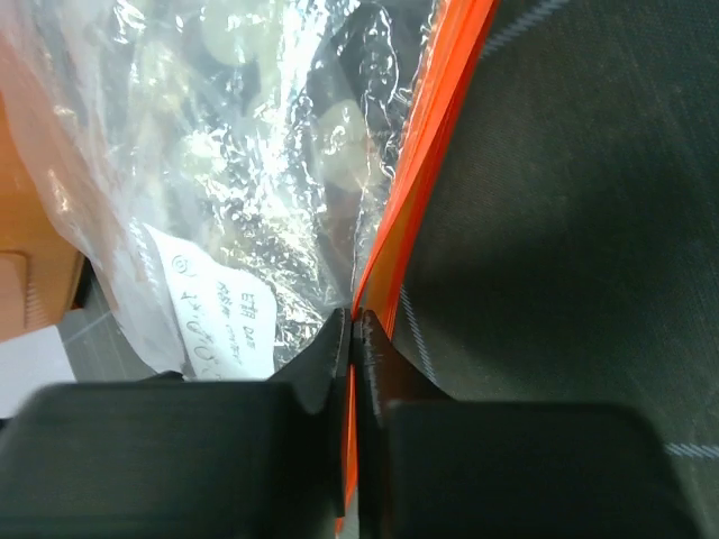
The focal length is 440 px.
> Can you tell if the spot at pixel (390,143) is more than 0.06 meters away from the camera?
Yes
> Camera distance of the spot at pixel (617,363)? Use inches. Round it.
4 inches
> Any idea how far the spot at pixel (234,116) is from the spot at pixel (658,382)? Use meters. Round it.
0.16 meters
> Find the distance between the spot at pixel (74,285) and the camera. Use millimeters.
429 millimeters
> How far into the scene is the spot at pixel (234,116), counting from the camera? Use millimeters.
166 millimeters
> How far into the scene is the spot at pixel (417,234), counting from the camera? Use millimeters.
141 millimeters
